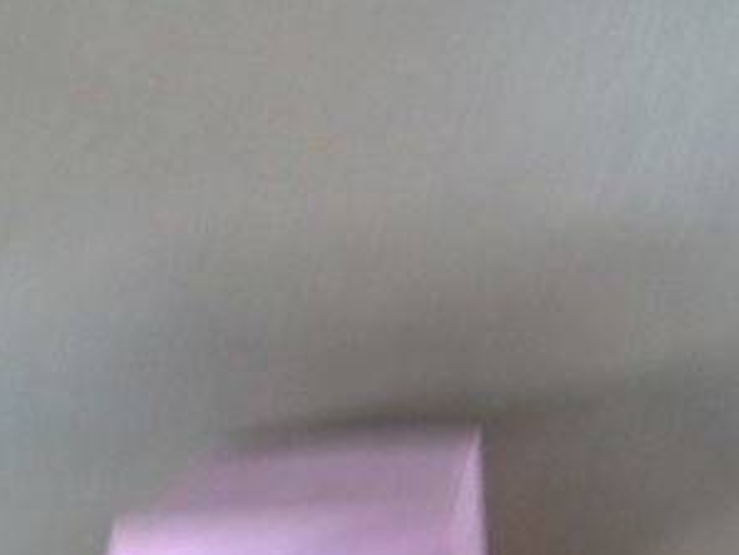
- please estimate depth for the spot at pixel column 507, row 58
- 8.1 inches
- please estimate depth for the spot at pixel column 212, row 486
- 8.0 inches
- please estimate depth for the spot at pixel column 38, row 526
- 9.4 inches
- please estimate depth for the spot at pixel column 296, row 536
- 6.5 inches
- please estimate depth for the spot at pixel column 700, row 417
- 8.1 inches
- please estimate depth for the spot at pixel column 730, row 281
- 8.0 inches
